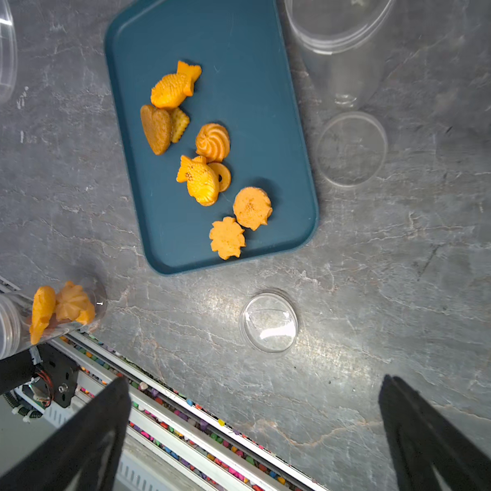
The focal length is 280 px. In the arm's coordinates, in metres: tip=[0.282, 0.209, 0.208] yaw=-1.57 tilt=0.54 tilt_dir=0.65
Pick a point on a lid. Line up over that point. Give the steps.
Lid: pixel (267, 319)
Where the gripper would land: (322, 285)
Gap right in the picture ≈ -0.059 m
Gap up in the picture ≈ -0.041 m
Picture right, in the arm's axes = (cos(yaw), sin(yaw)) = (cos(-1.57), sin(-1.57)) = (0.001, -1.000)
Picture up, in the arm's axes = (-sin(yaw), cos(yaw)) = (1.000, 0.001)
Move = gap right × picture right + gap up × picture up = -0.059 × (0.001, -1.000) + (-0.041) × (1.000, 0.001) = (-0.041, 0.059) m
New position = tip + move = (0.282, 0.209) + (-0.041, 0.059) = (0.241, 0.268) m
Distance to move = √((-0.041)² + 0.059²) = 0.072 m
Already lined up (within 0.02 m)? 0.072 ≥ 0.02, so no
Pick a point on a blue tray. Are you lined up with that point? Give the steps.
Blue tray: pixel (224, 34)
Where the gripper would land: (322, 285)
Gap right in the picture ≈ -0.110 m
Gap up in the picture ≈ 0.249 m
Picture right, in the arm's axes = (cos(yaw), sin(yaw)) = (cos(-1.57), sin(-1.57)) = (0.001, -1.000)
Picture up, in the arm's axes = (-sin(yaw), cos(yaw)) = (1.000, 0.001)
Move = gap right × picture right + gap up × picture up = -0.110 × (0.001, -1.000) + 0.249 × (1.000, 0.001) = (0.249, 0.110) m
New position = tip + move = (0.282, 0.209) + (0.249, 0.110) = (0.531, 0.319) m
Distance to move = √(0.249² + 0.110²) = 0.272 m
Lined up (within 0.02 m)? 0.272 ≥ 0.02, so no
